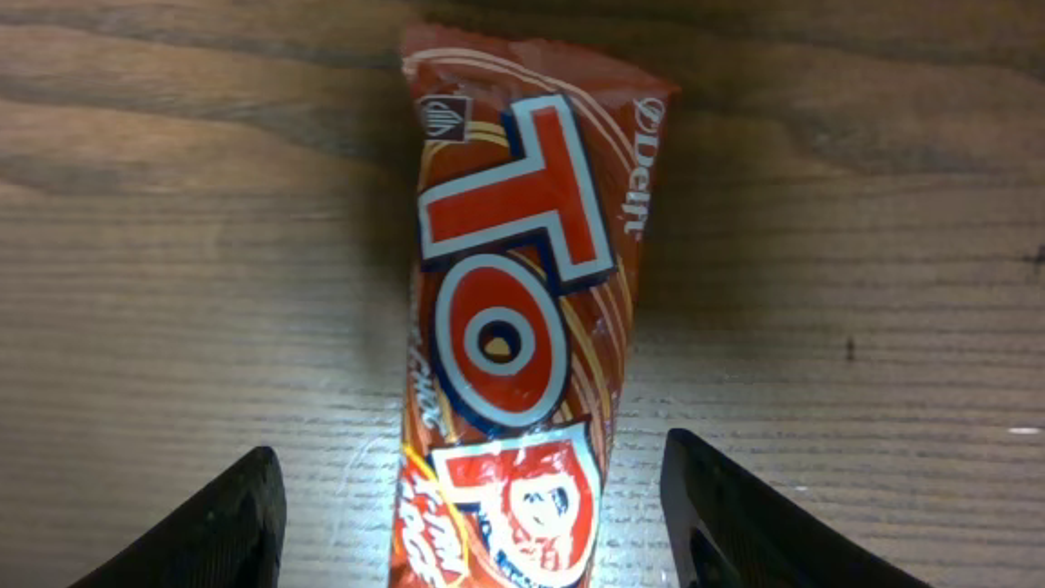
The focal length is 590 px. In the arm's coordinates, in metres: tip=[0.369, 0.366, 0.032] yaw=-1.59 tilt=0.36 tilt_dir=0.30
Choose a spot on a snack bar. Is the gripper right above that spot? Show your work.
Snack bar: pixel (517, 352)
Where the gripper would land: (469, 452)
Error right in the image ≈ 0.010 m
Error up in the image ≈ 0.020 m
Image right, in the arm's axes = (cos(yaw), sin(yaw)) = (cos(-1.59), sin(-1.59)) = (-0.019, -1.000)
Image up, in the arm's axes = (-sin(yaw), cos(yaw)) = (1.000, -0.019)
Move = error right × image right + error up × image up = 0.010 × (-0.019, -1.000) + 0.020 × (1.000, -0.019) = (0.020, -0.010) m
Target = tip + move = (0.369, 0.366) + (0.020, -0.010) = (0.389, 0.356) m
Distance to move = √(0.020² + (-0.010)²) = 0.022 m
Lined up (within 0.02 m)? 0.022 ≥ 0.02, so no
